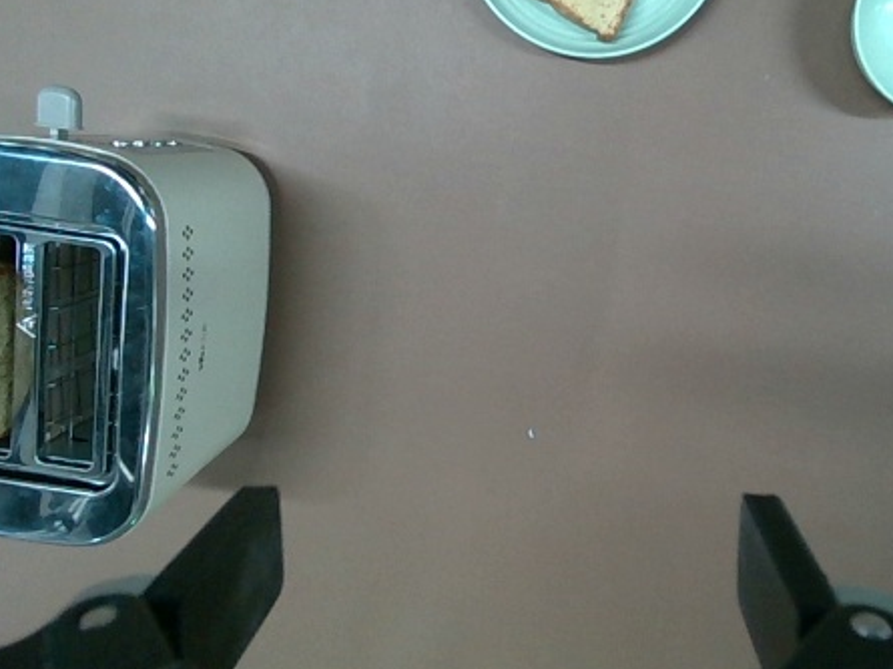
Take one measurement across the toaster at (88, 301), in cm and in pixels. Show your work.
True span ≈ 25.5 cm
Opposite edges: (81, 544), (94, 136)
Span in the image = √((94 - 81)² + (544 - 136)²) = 408 px
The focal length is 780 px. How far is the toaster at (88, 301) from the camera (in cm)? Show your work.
Depth = focal length · true span / span in the image = 780 · 25.5 / 408 = 48.8 cm
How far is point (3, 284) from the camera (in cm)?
46.5
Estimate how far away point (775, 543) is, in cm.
13.0
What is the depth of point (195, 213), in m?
0.50
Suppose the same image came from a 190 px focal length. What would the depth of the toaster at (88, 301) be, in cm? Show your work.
Depth = focal length · true span / span in the image = 190 · 25.5 / 408 = 11.9 cm
